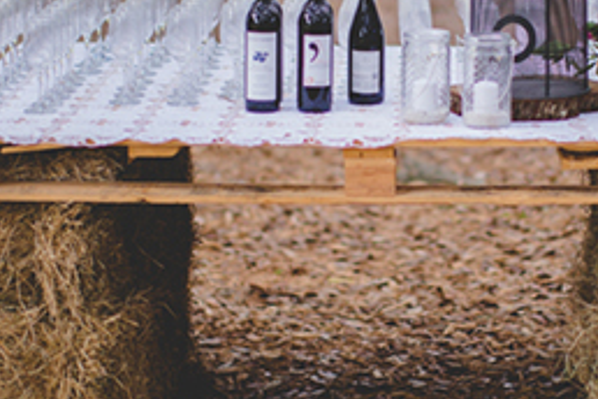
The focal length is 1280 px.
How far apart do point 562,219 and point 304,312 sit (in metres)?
1.61

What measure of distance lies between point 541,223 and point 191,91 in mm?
2778

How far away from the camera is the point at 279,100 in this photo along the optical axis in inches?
124

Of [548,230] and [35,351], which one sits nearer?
[35,351]

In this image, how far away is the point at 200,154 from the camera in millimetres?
7058

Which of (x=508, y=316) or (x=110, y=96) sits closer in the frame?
(x=110, y=96)

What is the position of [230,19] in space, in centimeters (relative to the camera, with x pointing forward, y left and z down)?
(347, 18, -49)

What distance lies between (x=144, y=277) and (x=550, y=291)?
180cm

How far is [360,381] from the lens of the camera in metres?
4.00

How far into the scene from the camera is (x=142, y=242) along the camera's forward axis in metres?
3.54

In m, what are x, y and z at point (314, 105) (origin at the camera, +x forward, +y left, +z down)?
(3.13, -0.04, -0.23)

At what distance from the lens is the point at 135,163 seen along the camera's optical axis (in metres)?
3.46

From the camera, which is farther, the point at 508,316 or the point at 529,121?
the point at 508,316

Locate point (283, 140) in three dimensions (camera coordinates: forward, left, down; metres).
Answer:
(2.87, 0.03, -0.13)

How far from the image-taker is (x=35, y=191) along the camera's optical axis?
3.04 metres

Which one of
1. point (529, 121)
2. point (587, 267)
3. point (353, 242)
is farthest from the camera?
point (353, 242)

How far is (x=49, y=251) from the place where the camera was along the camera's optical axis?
310cm

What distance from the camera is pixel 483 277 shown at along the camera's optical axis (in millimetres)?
4939

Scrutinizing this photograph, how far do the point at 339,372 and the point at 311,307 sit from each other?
2.04ft

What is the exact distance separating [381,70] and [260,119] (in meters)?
0.37

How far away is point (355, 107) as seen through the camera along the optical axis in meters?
3.22

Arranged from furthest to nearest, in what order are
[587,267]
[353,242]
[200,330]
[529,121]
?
[353,242]
[200,330]
[587,267]
[529,121]

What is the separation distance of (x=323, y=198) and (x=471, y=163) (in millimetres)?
3891
